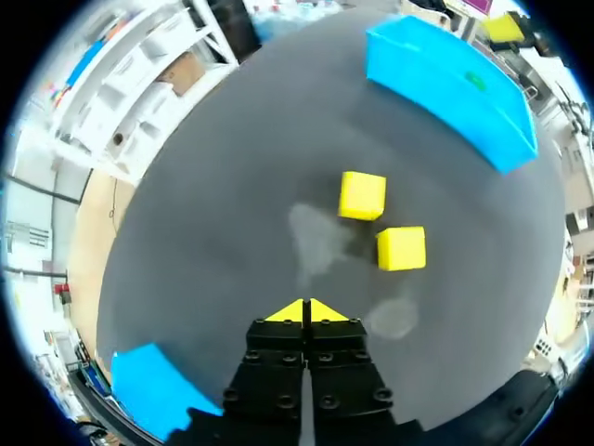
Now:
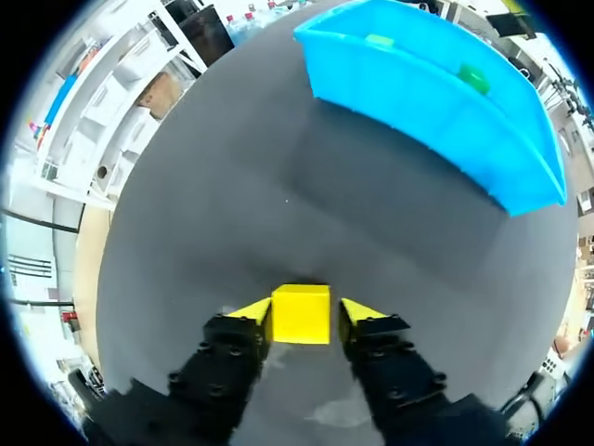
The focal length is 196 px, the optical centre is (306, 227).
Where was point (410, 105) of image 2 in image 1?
[433, 91]
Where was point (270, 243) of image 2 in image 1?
[341, 160]
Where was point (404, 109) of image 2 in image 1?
[429, 93]
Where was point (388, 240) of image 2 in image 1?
[420, 169]
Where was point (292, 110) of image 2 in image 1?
[351, 84]
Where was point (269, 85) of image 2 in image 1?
[331, 65]
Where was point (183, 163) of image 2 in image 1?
[258, 105]
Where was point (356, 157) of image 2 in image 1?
[397, 119]
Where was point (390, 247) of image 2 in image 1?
[421, 173]
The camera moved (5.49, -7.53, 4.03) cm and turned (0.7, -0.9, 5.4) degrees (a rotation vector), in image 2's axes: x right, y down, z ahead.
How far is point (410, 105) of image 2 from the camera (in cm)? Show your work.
Match in image 1: (433, 91)
Lens distortion: too large to triangulate
Estimated depth: about 9.6 cm
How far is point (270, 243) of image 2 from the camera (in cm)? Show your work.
Match in image 1: (341, 160)
Lens distortion: small
Corrected for the turn = (341, 160) rotated by (-0.7, 0.9, -5.4) degrees = (338, 159)
Parallax in y = 159 - 243 = -84 px
Pixels from centre = 159 - 227 = -68 px
Depth = (focal length * move down - pixels from centre * move ahead) / parallax = (196 * (-7.53) - (-68) * 4.03) / (-84) = (-1475.88 - (-274.04)) / (-84) = -1201.84 / (-84) = 14.3 cm
